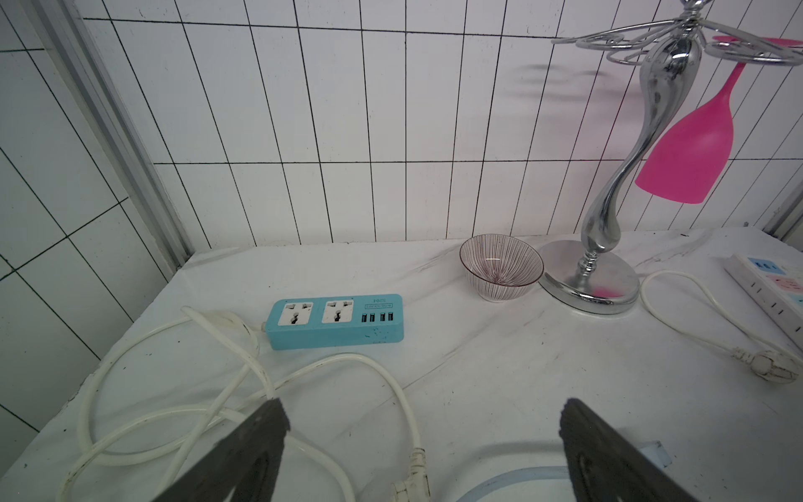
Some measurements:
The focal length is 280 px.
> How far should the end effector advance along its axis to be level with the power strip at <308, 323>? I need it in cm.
around 18.8 cm
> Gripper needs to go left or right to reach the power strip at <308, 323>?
left
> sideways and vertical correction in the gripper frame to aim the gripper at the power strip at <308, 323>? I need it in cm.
left 12.1 cm / down 12.3 cm
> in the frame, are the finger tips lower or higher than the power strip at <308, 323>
lower
